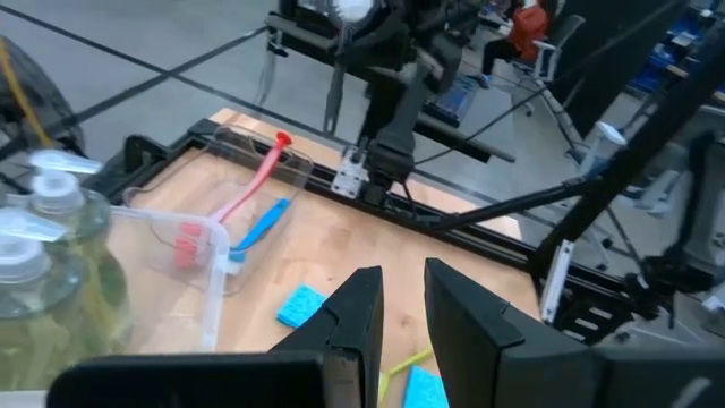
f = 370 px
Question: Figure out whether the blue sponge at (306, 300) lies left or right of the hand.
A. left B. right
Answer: A

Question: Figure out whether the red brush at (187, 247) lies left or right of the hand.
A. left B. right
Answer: A

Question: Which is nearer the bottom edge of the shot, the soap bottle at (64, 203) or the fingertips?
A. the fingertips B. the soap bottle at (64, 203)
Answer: A

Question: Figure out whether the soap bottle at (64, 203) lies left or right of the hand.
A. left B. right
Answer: A

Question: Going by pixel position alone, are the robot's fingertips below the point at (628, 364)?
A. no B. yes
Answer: A

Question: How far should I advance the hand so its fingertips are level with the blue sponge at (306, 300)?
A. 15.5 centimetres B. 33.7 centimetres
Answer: B

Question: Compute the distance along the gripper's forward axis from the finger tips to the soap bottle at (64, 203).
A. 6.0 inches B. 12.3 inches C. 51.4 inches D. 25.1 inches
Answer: A

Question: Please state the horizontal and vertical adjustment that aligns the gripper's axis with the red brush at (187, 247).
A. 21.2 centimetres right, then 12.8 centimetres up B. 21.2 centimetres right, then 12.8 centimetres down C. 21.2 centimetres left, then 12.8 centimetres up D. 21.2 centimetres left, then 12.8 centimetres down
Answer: D

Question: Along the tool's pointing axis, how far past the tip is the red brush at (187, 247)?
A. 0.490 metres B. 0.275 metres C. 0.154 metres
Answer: B

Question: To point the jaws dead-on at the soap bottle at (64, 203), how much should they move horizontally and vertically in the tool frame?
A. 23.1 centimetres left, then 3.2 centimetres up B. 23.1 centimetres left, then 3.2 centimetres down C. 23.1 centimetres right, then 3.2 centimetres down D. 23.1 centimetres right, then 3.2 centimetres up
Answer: B

